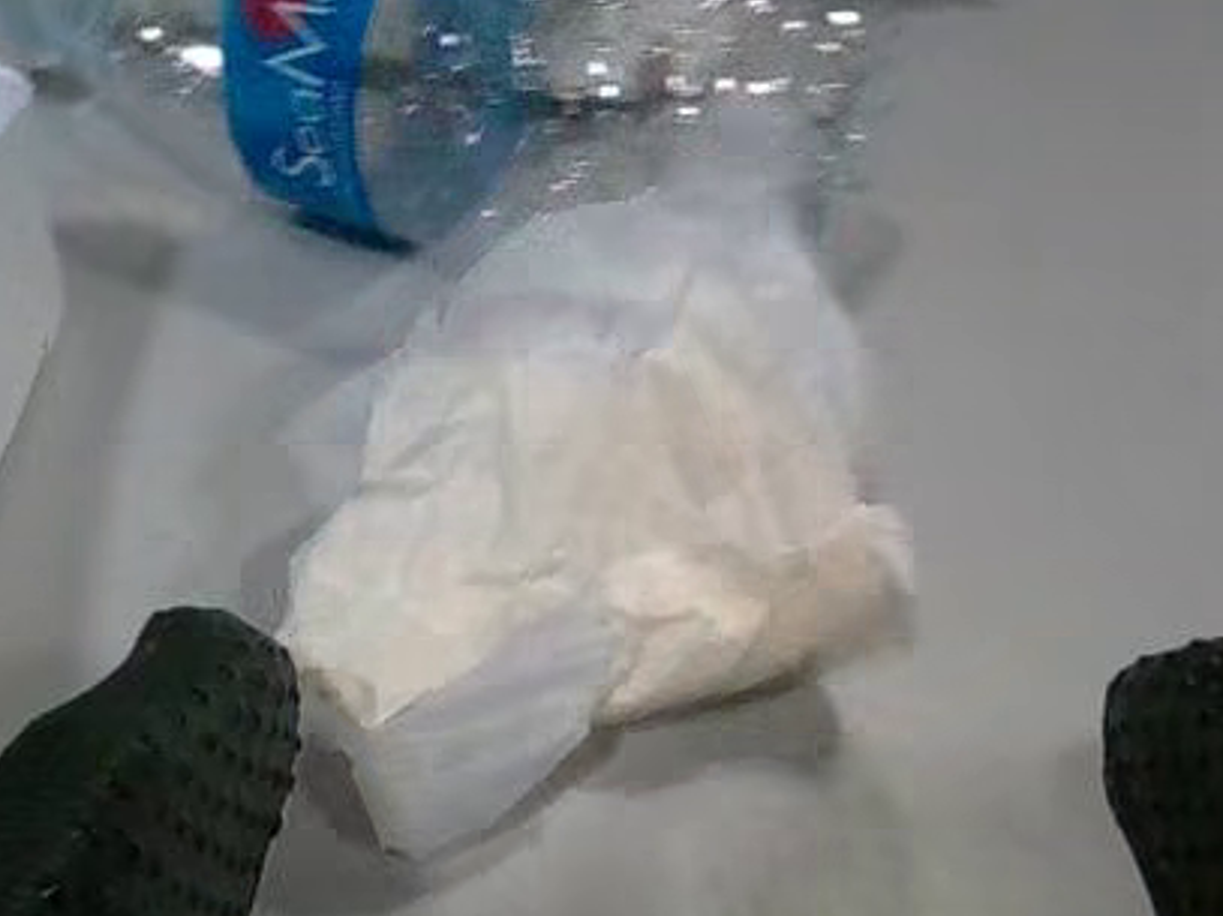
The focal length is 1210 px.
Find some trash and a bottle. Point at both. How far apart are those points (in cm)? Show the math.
Trash: at (608, 521), depth: about 11.8 cm
Bottle: at (416, 61), depth: about 16.7 cm
Gap across the image: about 7.2 cm
Depth gap = 16.7 - 11.8 = 4.9 cm
Total distance = sqrt(gap across the image^2 + depth gap^2) = sqrt(7.2^2 + 4.9^2) = 8.7 cm
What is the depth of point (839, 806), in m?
0.121
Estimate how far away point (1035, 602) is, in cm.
14.3
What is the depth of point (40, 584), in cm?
13.2
